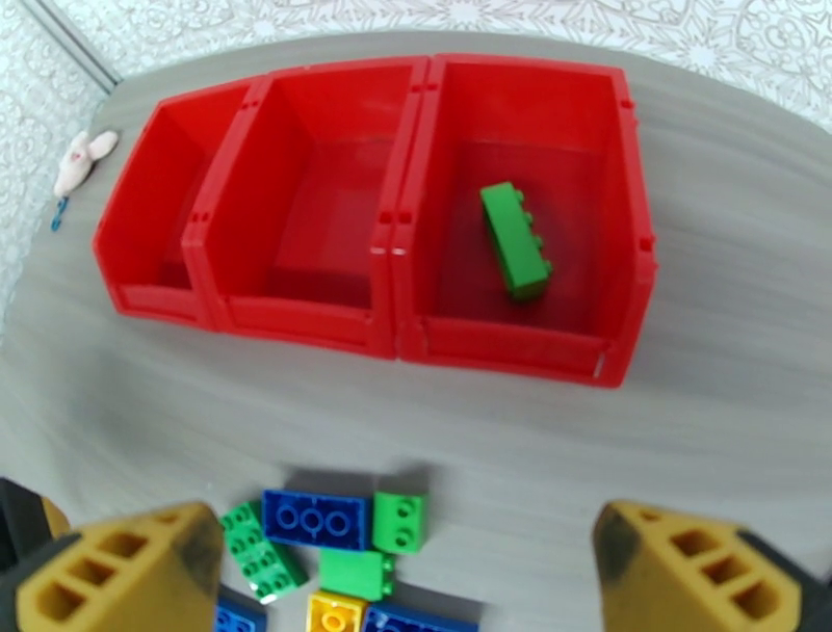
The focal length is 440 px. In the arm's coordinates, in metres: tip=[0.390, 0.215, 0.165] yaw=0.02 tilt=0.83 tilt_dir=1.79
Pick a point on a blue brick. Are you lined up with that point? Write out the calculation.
Blue brick: pixel (307, 519)
Spot straight below the gripper: (478, 492)
Gap right in the picture ≈ -0.096 m
Gap up in the picture ≈ -0.017 m
Picture right, in the arm's axes = (cos(yaw), sin(yaw)) = (cos(0.02), sin(0.02)) = (1.000, 0.020)
Picture up, in the arm's axes = (-sin(yaw), cos(yaw)) = (-0.020, 1.000)
Move = gap right × picture right + gap up × picture up = -0.096 × (1.000, 0.020) + (-0.017) × (-0.020, 1.000) = (-0.096, -0.019) m
New position = tip + move = (0.390, 0.215) + (-0.096, -0.019) = (0.294, 0.196) m
Distance to move = √((-0.096)² + (-0.019)²) = 0.098 m
Lined up (within 0.02 m)? 0.098 ≥ 0.02, so no
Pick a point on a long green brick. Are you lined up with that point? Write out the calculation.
Long green brick: pixel (526, 272)
Spot straight below the gripper: (478, 492)
Gap right in the picture ≈ 0.033 m
Gap up in the picture ≈ 0.113 m
Picture right, in the arm's axes = (cos(yaw), sin(yaw)) = (cos(0.02), sin(0.02)) = (1.000, 0.020)
Picture up, in the arm's axes = (-sin(yaw), cos(yaw)) = (-0.020, 1.000)
Move = gap right × picture right + gap up × picture up = 0.033 × (1.000, 0.020) + 0.113 × (-0.020, 1.000) = (0.031, 0.114) m
New position = tip + move = (0.390, 0.215) + (0.031, 0.114) = (0.421, 0.329) m
Distance to move = √(0.031² + 0.114²) = 0.118 m
Lined up (within 0.02 m)? 0.118 ≥ 0.02, so no
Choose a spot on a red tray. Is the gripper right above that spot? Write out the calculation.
Red tray: pixel (299, 205)
Spot straight below the gripper: (478, 492)
Gap right in the picture ≈ -0.120 m
Gap up in the picture ≈ 0.197 m
Picture right, in the arm's axes = (cos(yaw), sin(yaw)) = (cos(0.02), sin(0.02)) = (1.000, 0.020)
Picture up, in the arm's axes = (-sin(yaw), cos(yaw)) = (-0.020, 1.000)
Move = gap right × picture right + gap up × picture up = -0.120 × (1.000, 0.020) + 0.197 × (-0.020, 1.000) = (-0.124, 0.195) m
New position = tip + move = (0.390, 0.215) + (-0.124, 0.195) = (0.266, 0.410) m
Distance to move = √((-0.124)² + 0.195²) = 0.231 m
Lined up (within 0.02 m)? 0.231 ≥ 0.02, so no
